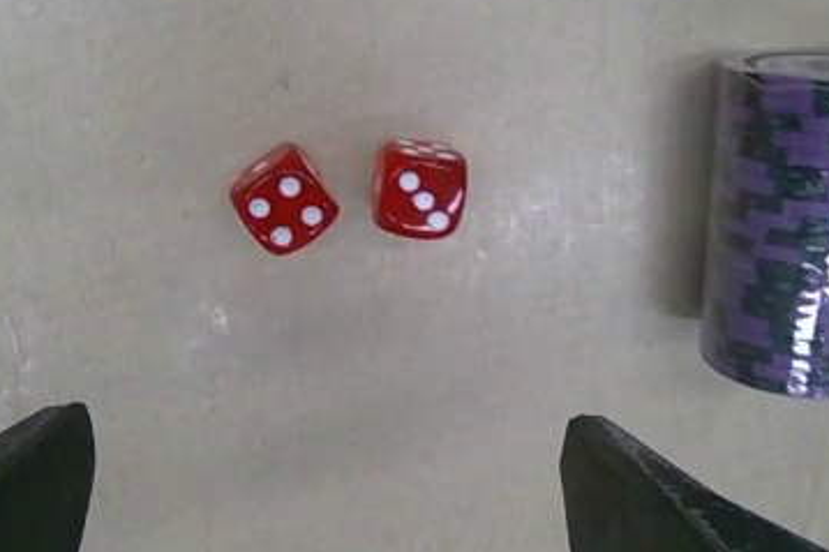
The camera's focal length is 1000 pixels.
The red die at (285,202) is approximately 1.8 cm in width.
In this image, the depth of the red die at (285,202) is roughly 20.3 cm.
